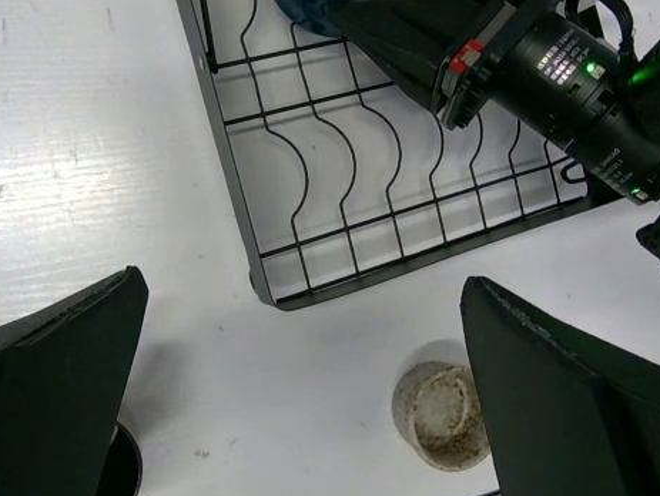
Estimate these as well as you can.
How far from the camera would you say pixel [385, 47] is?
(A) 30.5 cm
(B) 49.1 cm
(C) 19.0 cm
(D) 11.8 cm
A
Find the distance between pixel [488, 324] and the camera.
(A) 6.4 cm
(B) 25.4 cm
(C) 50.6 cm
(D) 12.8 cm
D
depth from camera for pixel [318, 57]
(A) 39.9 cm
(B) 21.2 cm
A
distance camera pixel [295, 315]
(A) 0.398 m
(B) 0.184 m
A
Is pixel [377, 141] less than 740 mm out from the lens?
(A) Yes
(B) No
A
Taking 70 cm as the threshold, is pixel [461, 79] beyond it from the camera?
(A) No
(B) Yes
A
